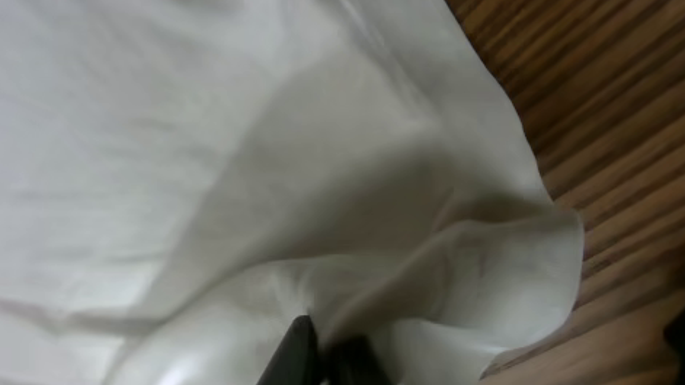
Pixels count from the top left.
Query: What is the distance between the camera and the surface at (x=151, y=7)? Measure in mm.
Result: 169 millimetres
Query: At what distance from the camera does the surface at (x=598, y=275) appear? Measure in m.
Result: 0.155 metres
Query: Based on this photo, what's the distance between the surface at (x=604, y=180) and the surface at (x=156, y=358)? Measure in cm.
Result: 24.6 centimetres
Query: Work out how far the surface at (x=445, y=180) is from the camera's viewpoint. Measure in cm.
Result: 15.8 centimetres
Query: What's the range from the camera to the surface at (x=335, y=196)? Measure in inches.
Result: 7.1 inches
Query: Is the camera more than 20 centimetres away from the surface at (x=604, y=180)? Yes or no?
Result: No
